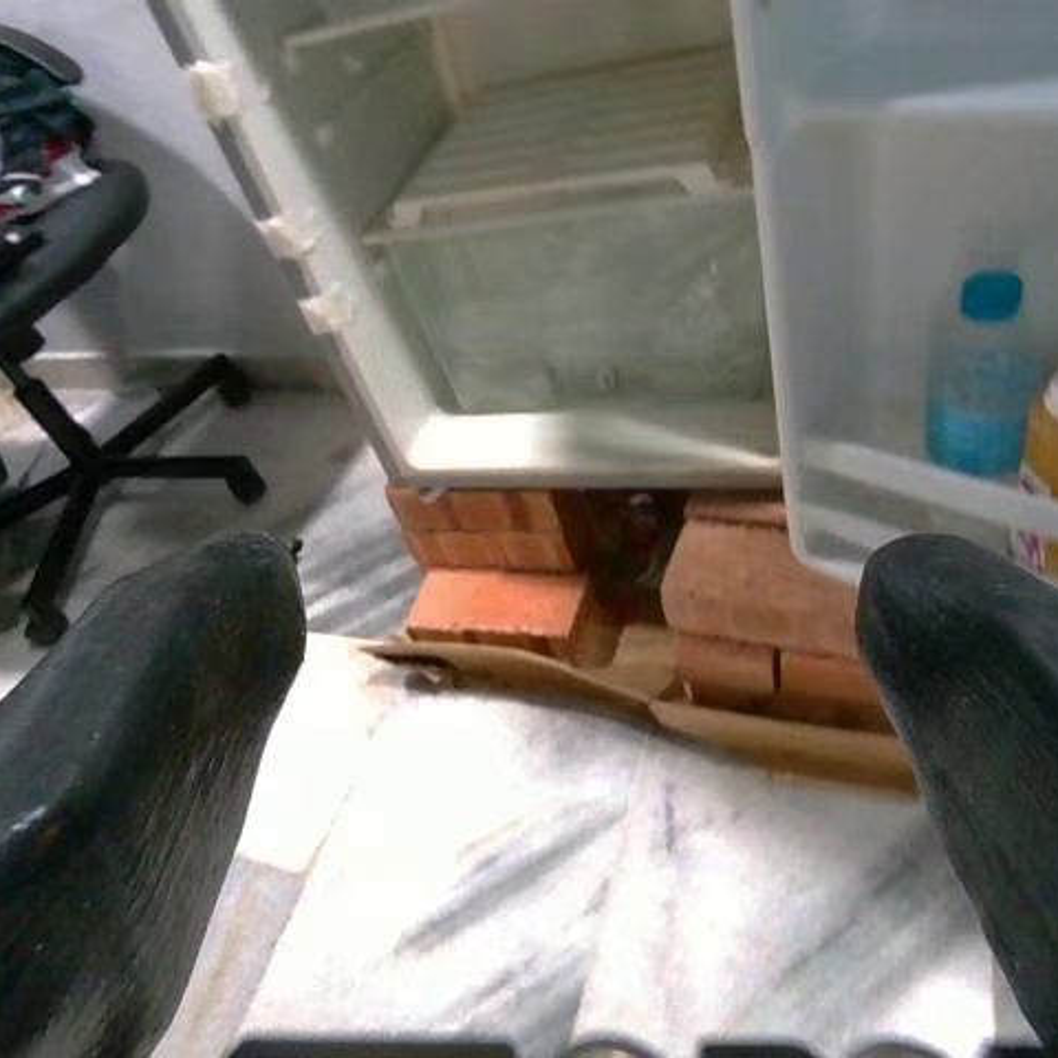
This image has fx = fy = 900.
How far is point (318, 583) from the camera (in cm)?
122.6
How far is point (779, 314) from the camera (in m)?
0.527
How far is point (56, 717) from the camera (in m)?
0.063
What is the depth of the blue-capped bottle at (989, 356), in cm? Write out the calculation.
Actual size ≈ 12.3 cm
Edges: (959, 471), (1012, 271)
Size in pixels = √((1012 − 959)² + (471 − 271)²) = 207 px
Depth = focal length × actual size ÷ size in pixels = 900 × 12.3 ÷ 207 = 53.5 cm
